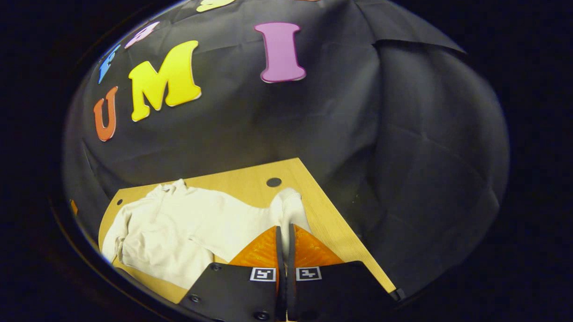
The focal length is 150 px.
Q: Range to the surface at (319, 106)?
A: Approx. 545 mm
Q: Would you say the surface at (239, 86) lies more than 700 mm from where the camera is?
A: No
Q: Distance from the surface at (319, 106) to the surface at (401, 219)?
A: Approx. 644 mm
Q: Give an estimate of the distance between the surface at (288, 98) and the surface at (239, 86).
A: Approx. 183 mm
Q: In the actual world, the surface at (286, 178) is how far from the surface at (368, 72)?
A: Approx. 596 mm
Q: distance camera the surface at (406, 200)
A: Approx. 441 mm
